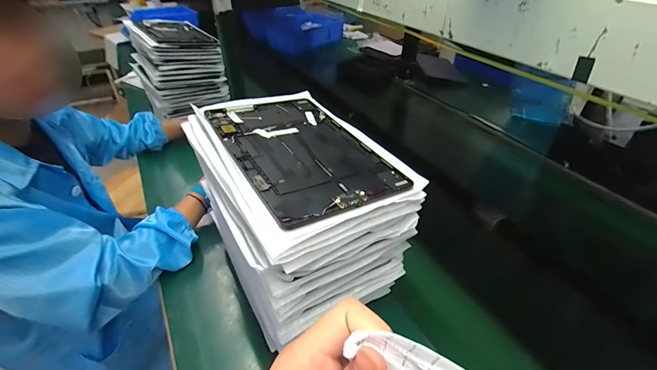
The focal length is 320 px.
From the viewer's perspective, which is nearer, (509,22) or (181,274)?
(509,22)

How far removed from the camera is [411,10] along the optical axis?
1.069ft

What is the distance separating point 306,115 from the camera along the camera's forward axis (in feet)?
1.601

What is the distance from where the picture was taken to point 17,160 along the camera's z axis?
49.6 cm

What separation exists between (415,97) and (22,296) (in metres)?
1.338

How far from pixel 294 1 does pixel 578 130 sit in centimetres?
214.8

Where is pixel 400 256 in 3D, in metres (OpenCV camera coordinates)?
(0.099, 0.098, 0.447)

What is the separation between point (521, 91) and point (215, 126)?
1.002 m

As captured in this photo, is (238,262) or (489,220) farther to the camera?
(489,220)

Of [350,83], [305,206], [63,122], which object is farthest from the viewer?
[350,83]

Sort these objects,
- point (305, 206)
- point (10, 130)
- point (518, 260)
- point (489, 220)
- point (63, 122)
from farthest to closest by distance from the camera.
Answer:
point (518, 260)
point (489, 220)
point (63, 122)
point (10, 130)
point (305, 206)

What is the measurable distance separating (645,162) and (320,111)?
838mm

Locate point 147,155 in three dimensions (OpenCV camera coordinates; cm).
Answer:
(-48.1, -7.8, 86.0)

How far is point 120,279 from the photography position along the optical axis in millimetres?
520

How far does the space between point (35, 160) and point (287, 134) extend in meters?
0.405

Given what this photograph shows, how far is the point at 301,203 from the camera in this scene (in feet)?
1.070

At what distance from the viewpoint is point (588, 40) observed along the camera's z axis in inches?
8.03

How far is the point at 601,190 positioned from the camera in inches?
33.57

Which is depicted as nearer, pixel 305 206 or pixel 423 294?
pixel 305 206

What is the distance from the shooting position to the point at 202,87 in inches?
38.38

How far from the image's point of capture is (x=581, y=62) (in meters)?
0.212

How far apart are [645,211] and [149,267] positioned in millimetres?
1106

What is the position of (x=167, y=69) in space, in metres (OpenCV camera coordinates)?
(-0.450, -0.322, 0.903)
